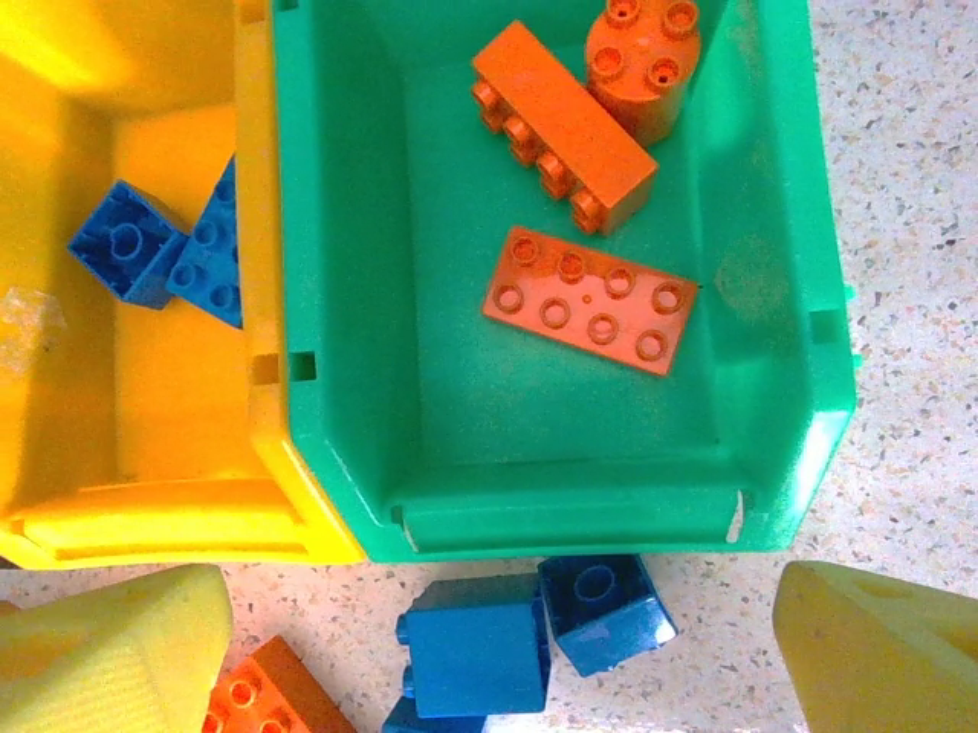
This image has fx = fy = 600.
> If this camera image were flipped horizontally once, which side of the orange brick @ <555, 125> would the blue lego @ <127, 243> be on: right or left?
right
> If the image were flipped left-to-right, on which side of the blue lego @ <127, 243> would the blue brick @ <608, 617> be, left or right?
left
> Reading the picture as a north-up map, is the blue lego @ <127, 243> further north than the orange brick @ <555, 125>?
no
